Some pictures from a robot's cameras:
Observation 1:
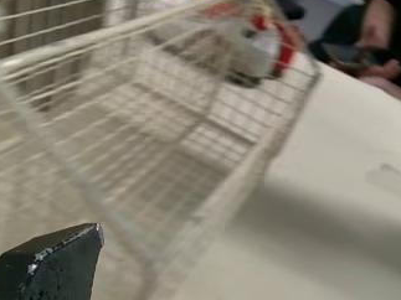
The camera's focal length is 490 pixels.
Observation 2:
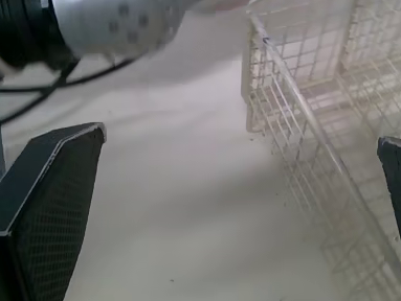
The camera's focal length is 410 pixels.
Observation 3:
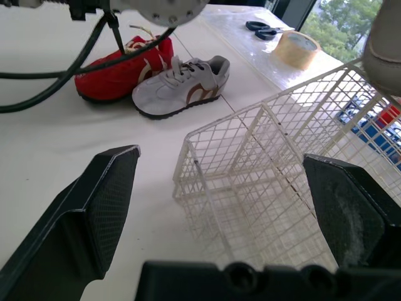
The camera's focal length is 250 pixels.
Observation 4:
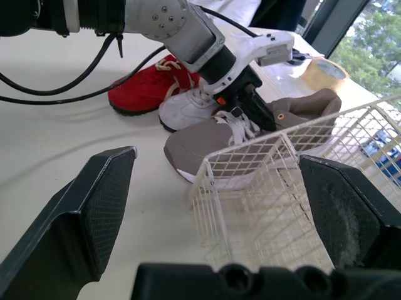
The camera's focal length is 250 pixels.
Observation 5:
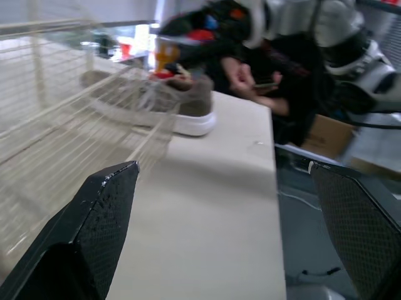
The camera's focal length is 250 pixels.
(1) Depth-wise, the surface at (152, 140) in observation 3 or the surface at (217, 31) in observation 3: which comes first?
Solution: surface at (152, 140) in observation 3
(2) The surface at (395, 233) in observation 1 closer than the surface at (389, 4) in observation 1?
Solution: yes
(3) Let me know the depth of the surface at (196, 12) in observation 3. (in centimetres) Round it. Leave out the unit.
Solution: 22
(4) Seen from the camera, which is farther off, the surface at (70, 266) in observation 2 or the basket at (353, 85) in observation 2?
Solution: basket at (353, 85) in observation 2
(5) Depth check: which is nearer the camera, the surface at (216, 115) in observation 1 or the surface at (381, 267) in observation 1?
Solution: surface at (381, 267) in observation 1
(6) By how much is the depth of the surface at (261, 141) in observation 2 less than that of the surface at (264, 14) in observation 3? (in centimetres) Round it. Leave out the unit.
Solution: 45
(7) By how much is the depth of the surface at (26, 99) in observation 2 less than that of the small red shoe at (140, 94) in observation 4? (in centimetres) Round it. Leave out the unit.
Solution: 6
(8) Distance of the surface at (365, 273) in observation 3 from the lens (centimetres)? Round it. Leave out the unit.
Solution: 5
